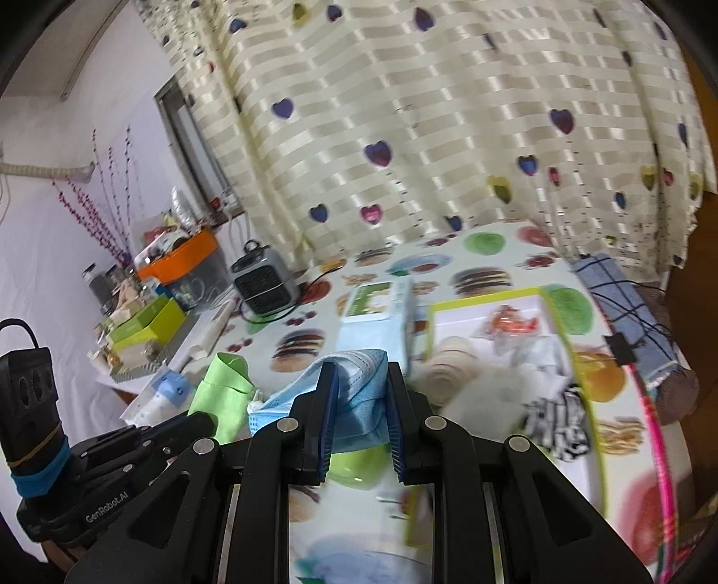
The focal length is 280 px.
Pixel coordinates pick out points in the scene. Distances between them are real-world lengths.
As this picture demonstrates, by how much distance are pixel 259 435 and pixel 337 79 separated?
655 mm

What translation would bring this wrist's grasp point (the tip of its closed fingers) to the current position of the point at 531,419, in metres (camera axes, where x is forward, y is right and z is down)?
(0.037, 0.133, 0.054)

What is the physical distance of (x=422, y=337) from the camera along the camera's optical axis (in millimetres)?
356

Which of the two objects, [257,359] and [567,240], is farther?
[567,240]

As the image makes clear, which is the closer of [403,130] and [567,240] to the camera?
[403,130]

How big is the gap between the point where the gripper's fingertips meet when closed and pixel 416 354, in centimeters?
21.8

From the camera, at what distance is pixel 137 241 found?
0.666 metres

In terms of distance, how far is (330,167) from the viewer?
579 millimetres

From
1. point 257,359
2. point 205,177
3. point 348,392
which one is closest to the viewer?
point 348,392

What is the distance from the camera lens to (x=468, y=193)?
559mm

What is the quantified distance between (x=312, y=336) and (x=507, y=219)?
50.3 cm

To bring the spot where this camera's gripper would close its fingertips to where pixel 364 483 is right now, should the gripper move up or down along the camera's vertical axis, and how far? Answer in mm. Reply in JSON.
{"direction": "down", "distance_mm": 116}

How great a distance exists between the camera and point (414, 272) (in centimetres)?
49.9

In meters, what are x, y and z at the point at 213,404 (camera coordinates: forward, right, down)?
(0.154, -0.094, 0.067)

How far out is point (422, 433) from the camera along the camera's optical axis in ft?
0.241

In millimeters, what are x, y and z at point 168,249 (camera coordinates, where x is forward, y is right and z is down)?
(650, -542, -149)

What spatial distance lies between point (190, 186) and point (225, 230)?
20.2 cm

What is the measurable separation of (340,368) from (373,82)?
0.577 meters

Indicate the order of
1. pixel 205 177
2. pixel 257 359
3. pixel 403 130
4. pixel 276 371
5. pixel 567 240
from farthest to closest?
pixel 205 177 > pixel 567 240 > pixel 403 130 > pixel 257 359 > pixel 276 371

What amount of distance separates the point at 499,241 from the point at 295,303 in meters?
0.428

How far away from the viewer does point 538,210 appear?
0.487m

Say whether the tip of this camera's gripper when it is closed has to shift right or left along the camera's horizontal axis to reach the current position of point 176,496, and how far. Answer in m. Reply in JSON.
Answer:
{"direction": "left", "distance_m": 0.049}

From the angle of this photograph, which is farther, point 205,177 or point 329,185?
point 205,177

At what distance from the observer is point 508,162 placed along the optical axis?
466mm

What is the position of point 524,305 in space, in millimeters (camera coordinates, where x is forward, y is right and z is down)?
(300, 209, 5)

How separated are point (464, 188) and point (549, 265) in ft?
0.926

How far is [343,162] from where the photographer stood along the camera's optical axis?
57.7cm
